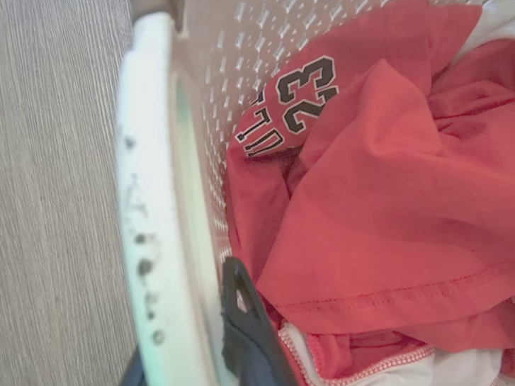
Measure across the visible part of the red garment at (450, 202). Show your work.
True size ≈ 15.9 cm
Endpoints: (446, 349), (457, 6)
Apparent size = √((457 − 446)² + (349 − 6)²) = 343 px
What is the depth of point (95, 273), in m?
0.368
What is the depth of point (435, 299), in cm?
14.1
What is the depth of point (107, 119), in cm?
38.1
